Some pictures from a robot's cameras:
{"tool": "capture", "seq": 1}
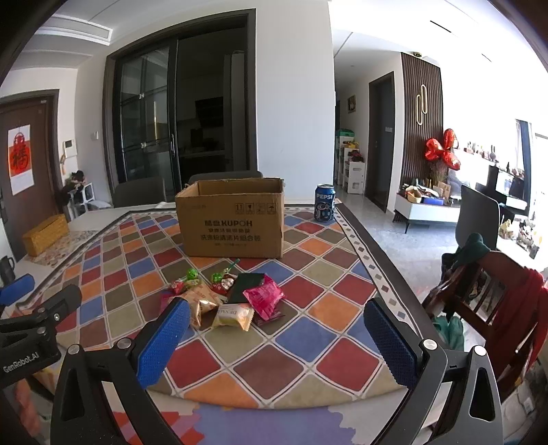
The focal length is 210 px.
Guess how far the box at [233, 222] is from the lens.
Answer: Around 0.42 metres.
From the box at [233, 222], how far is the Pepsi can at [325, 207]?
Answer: Around 0.31 metres.
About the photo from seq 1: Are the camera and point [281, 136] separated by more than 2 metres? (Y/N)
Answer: N.
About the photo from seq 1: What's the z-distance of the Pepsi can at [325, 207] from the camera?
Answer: Around 0.62 metres.
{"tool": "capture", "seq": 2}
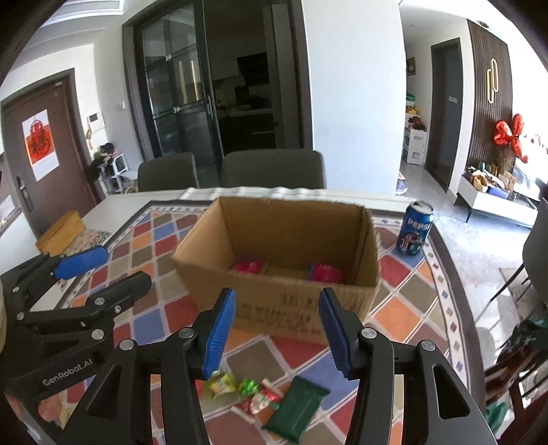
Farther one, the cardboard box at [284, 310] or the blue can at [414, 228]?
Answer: The blue can.
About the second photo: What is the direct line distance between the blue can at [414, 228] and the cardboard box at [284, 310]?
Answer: Around 0.30 metres.
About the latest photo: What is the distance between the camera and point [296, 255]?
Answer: Around 0.36 metres.
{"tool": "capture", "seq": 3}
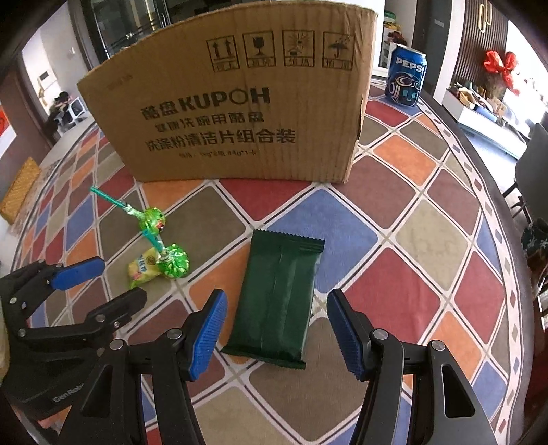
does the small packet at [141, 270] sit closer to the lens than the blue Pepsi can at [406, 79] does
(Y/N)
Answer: Y.
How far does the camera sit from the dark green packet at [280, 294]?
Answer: Around 0.13 metres.
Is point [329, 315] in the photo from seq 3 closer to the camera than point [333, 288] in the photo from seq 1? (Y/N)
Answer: Y.
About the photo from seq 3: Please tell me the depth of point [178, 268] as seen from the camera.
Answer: Around 0.14 metres.
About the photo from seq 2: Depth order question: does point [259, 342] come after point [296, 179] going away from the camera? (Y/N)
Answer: N.
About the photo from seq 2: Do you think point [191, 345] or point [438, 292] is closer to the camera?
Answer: Point [191, 345].
